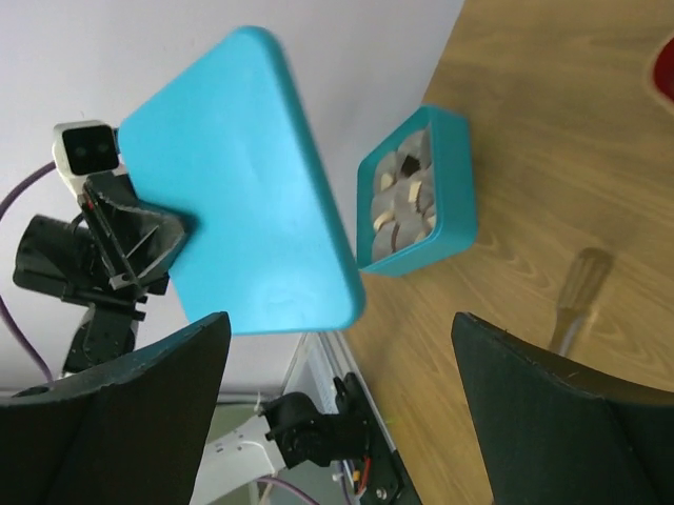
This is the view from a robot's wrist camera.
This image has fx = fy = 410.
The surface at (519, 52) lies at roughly 19in from the camera.
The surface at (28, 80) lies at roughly 20in from the camera.
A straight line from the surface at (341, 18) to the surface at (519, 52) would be 10in long.
